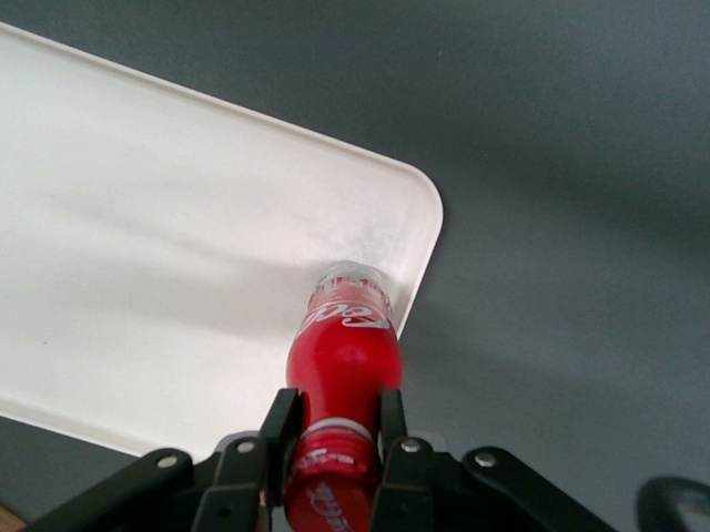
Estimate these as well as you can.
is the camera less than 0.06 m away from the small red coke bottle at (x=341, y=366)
no
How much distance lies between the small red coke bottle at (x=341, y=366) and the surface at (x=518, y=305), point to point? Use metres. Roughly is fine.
roughly 0.19 m
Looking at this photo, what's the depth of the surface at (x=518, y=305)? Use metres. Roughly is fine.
roughly 0.31 m
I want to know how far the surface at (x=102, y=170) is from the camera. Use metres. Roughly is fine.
roughly 0.29 m
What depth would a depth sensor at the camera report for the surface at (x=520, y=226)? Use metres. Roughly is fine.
roughly 0.29 m
